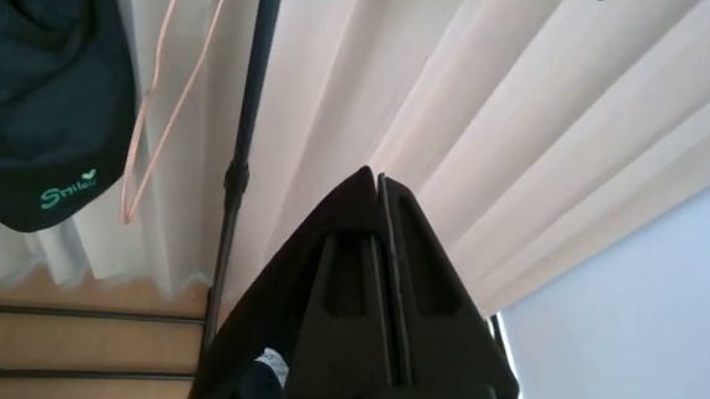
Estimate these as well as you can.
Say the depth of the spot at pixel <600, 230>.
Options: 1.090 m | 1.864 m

1.090 m

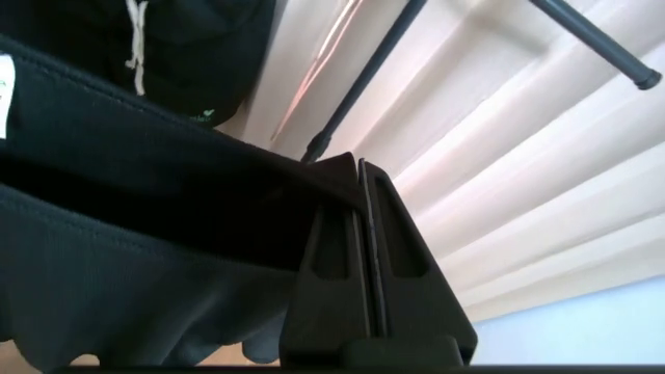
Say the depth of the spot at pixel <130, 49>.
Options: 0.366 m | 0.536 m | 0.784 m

0.536 m

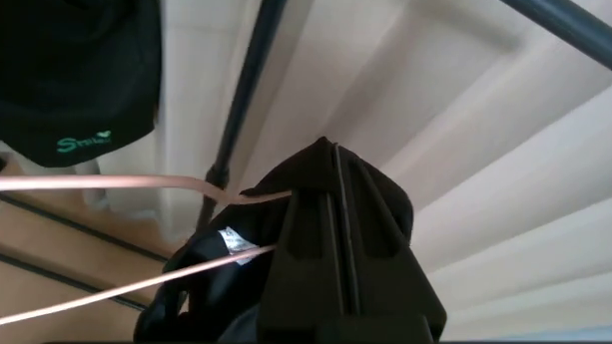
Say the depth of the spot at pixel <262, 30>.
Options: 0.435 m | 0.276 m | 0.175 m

0.276 m

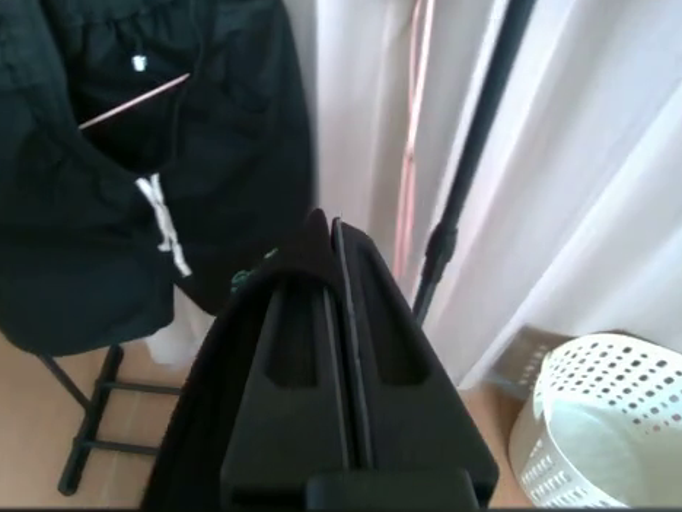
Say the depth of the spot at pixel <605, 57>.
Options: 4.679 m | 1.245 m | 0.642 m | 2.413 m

0.642 m

